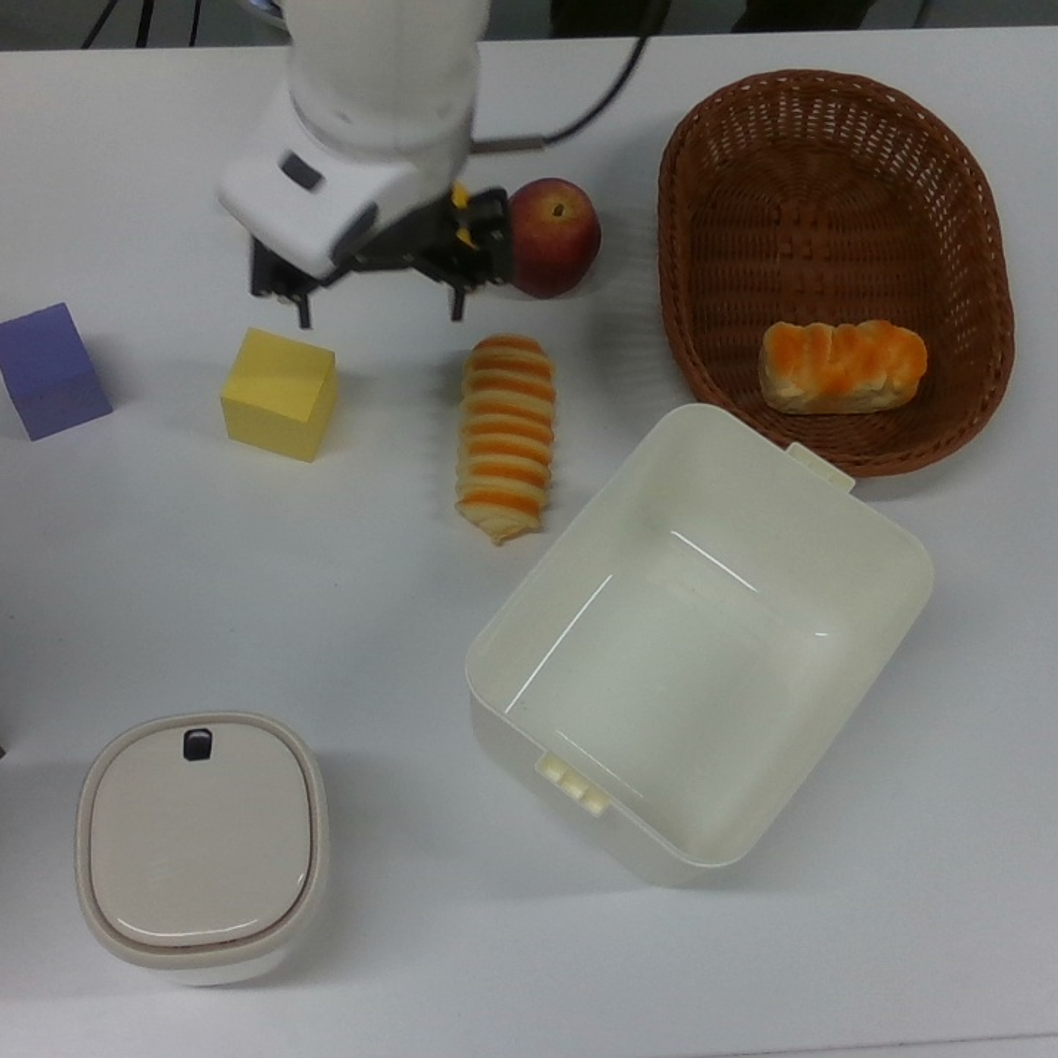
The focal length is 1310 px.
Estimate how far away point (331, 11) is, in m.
0.52
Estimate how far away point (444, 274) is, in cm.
73.6
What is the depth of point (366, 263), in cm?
71.4
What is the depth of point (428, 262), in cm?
72.4
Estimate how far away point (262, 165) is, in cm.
59.6
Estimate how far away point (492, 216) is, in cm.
70.7
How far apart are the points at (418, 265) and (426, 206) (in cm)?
7.9
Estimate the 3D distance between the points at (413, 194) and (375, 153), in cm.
3.6
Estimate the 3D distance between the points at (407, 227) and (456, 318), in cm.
14.2
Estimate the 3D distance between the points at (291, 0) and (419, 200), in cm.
13.1
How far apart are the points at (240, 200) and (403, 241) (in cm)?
10.0
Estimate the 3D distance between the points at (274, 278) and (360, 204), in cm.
15.2
